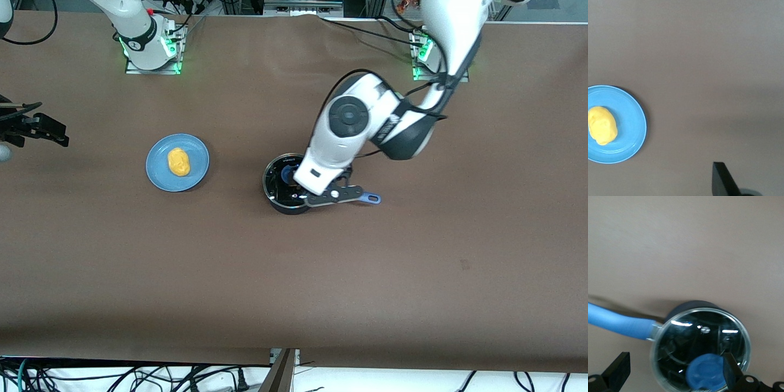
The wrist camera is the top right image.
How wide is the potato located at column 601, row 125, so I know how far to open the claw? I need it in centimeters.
6.2
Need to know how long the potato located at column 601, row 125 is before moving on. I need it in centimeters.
8.8
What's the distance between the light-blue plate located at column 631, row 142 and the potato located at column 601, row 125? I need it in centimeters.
9.4
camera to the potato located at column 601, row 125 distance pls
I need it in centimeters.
50.6
